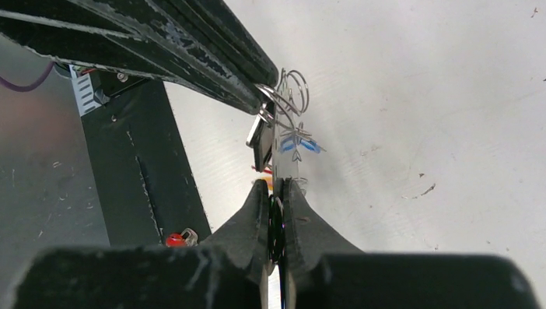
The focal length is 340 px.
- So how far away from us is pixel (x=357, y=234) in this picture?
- Maybe 0.342 m.
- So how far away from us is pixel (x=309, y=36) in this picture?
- Maybe 0.388 m.
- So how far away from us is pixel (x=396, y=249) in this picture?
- Maybe 0.332 m.
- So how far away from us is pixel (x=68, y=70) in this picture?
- Maybe 0.466 m.
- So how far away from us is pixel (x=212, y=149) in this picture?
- Maybe 0.395 m.
